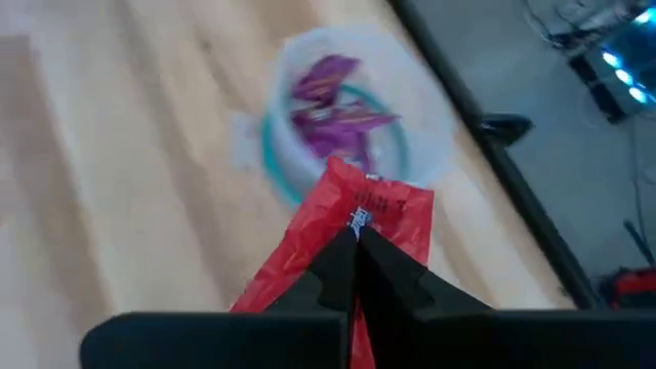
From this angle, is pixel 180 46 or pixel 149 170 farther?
pixel 180 46

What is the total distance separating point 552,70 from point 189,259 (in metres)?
2.64

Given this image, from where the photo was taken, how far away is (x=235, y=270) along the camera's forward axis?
10.62 inches

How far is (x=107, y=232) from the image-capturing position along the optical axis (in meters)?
0.25

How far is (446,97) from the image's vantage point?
0.42 metres

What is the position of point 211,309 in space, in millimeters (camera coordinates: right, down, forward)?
(-88, 94, 253)

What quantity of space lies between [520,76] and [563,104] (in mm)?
346

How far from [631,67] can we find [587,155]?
2.497ft

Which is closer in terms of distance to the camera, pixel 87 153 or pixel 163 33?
pixel 87 153

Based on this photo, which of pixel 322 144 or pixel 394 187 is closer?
pixel 394 187

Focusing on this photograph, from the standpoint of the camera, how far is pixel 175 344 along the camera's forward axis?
35 mm

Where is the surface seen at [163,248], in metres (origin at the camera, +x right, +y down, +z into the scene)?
(-0.128, 0.049, 0.259)

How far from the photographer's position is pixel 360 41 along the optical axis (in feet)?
0.99

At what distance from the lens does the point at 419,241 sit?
10.9 centimetres

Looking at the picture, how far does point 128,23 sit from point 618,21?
2.92 m

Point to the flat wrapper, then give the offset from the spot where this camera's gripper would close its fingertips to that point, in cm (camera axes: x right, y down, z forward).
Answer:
(357, 228), offset (-0.1, -0.5, -0.3)

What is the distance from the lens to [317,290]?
0.07m

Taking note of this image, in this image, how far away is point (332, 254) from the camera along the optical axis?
0.08 m

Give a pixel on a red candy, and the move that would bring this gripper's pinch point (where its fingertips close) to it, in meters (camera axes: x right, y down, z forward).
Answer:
(365, 209), offset (0.002, -0.010, 0.002)
